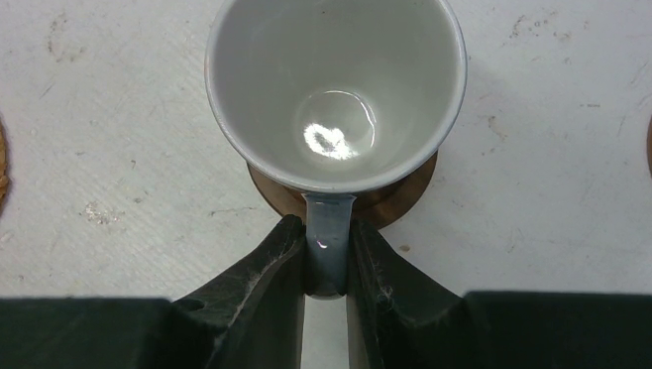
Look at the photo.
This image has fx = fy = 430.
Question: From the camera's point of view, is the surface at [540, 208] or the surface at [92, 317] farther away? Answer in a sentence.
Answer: The surface at [540, 208], it's more distant.

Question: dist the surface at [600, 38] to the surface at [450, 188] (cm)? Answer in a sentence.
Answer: They're about 10.8 cm apart.

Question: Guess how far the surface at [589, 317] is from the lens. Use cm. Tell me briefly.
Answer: 3.3 cm.

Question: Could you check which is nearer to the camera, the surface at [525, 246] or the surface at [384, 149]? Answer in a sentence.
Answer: The surface at [384, 149] is nearer.

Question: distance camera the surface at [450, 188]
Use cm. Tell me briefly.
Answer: 20.3 cm.

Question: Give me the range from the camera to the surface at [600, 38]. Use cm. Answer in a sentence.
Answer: That's 20.7 cm.

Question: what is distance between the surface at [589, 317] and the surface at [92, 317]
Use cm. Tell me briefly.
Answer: Roughly 3.8 cm.

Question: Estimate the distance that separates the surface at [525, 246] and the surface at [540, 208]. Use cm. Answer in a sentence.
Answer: I get 1.9 cm.

